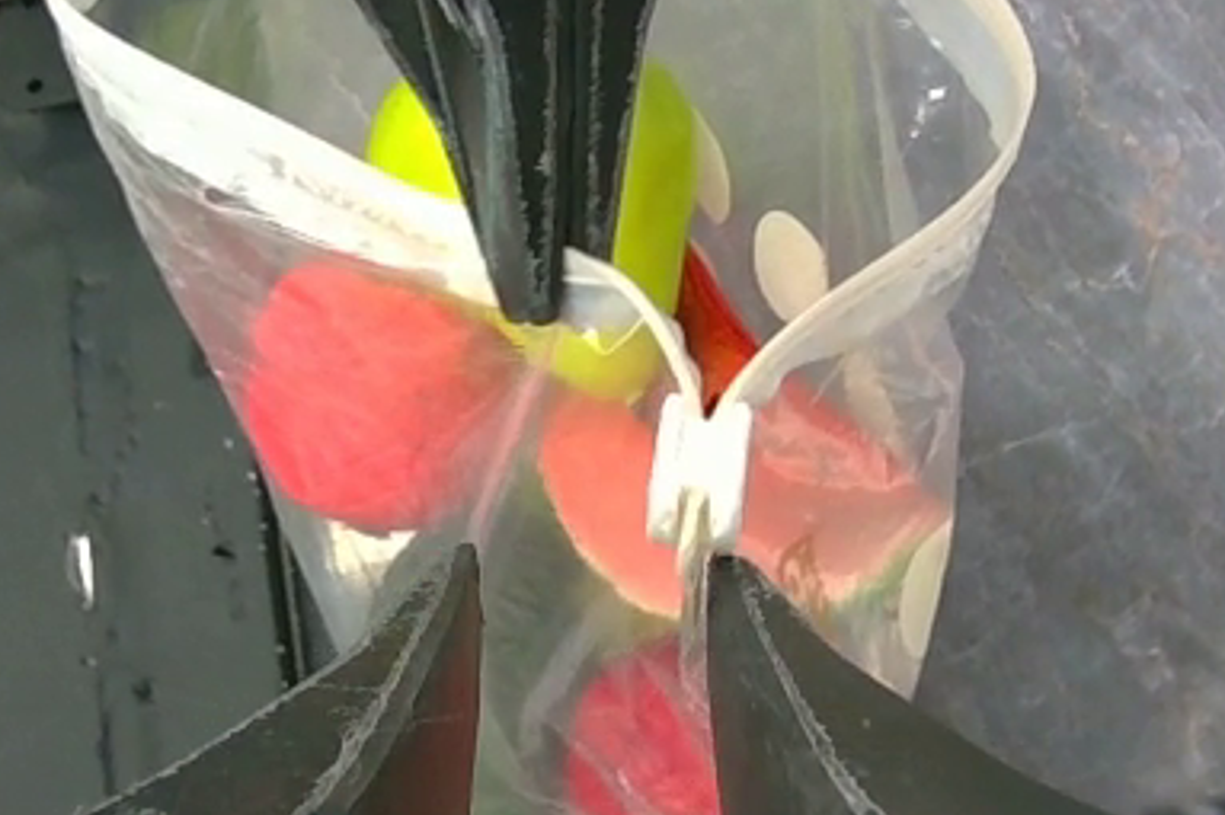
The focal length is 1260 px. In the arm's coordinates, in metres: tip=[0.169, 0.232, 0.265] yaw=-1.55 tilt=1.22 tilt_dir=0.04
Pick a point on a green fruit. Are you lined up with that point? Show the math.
Green fruit: pixel (660, 180)
Going straight down, the gripper lands at: (649, 773)
Error right in the picture ≈ 0.009 m
Error up in the picture ≈ 0.091 m
Picture right, in the arm's axes = (cos(yaw), sin(yaw)) = (cos(-1.55), sin(-1.55)) = (0.021, -1.000)
Picture up, in the arm's axes = (-sin(yaw), cos(yaw)) = (1.000, 0.021)
Move = error right × picture right + error up × picture up = 0.009 × (0.021, -1.000) + 0.091 × (1.000, 0.021) = (0.091, -0.007) m
Goal = tip + move = (0.169, 0.232) + (0.091, -0.007) = (0.260, 0.225) m
Length of the move = √(0.091² + (-0.007)²) = 0.091 m
Lined up (within 0.02 m)? 0.091 ≥ 0.02, so no
